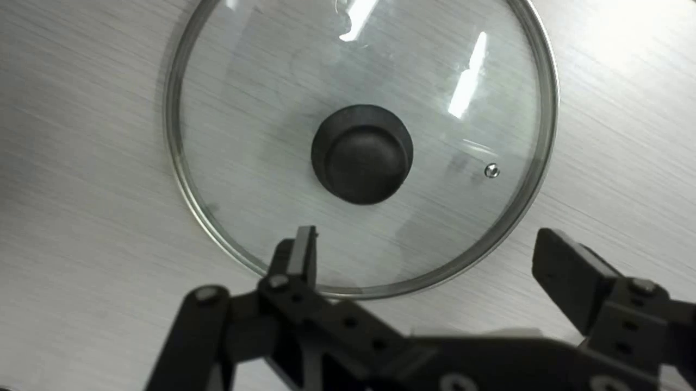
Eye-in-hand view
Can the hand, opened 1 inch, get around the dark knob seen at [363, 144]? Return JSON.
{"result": false}
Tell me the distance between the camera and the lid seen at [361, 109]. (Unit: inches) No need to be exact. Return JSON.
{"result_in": 9}
